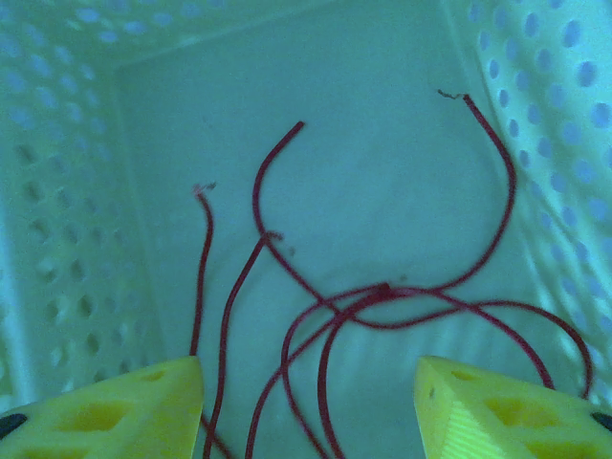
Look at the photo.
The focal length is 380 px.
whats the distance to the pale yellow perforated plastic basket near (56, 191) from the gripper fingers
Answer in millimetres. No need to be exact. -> Approximately 118 mm
